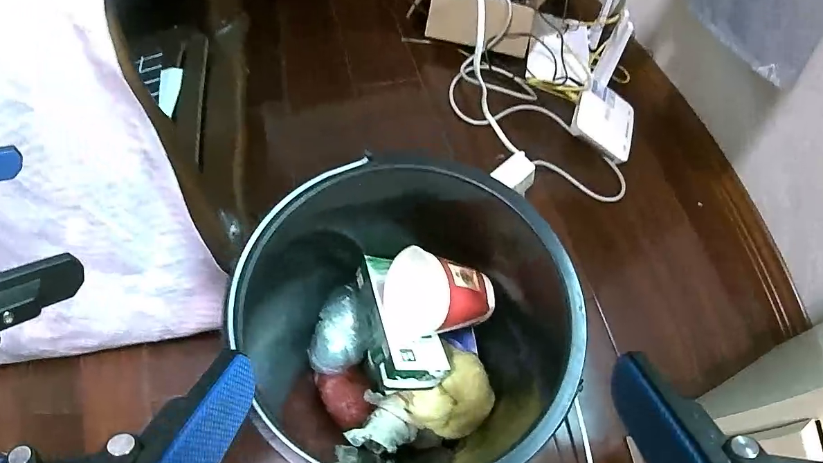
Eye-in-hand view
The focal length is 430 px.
Operator: Determine the distance from the black trash bin at pixel column 376, row 207 to the red-and-white paper cup at pixel column 429, row 295.
Robot: Approx. 0.086 m.
Operator: Any idea how wide the red-and-white paper cup is?
Robot: Approx. 0.065 m.
Operator: Give me the range from the camera to the black trash bin.
Robot: Approx. 0.357 m.
Operator: Give me the longest visible dimension of the red-and-white paper cup.
Robot: Approx. 0.095 m.
